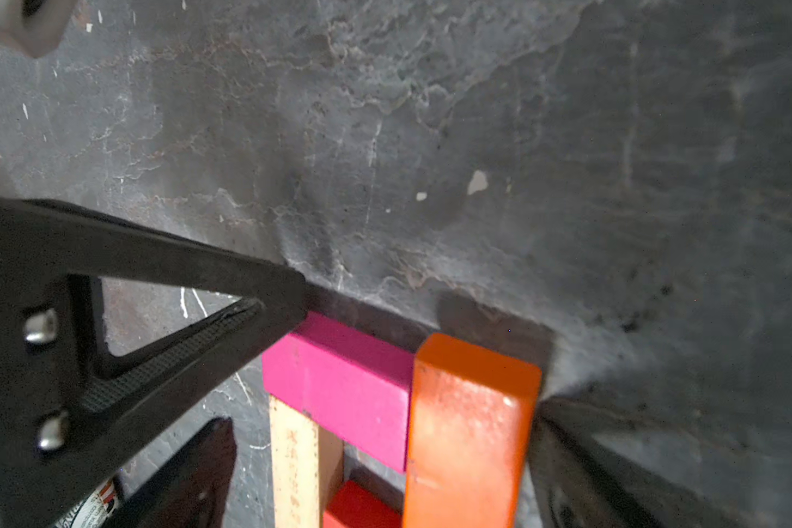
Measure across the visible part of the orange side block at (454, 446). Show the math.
Real size ~ 3.0 cm
Edge pixels: (408, 441), (525, 456)
Size in pixels = sqrt((525 - 408)**2 + (456 - 441)**2) = 118 px
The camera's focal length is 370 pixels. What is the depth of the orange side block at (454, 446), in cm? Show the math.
Depth = focal length * real size / size in pixels = 370 * 3.0 / 118 = 9.4 cm
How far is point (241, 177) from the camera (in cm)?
14.1
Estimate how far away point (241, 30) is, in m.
0.126
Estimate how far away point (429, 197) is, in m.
0.100
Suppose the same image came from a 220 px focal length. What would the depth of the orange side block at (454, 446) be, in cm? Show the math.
Depth = focal length * real size / size in pixels = 220 * 3.0 / 118 = 5.6 cm
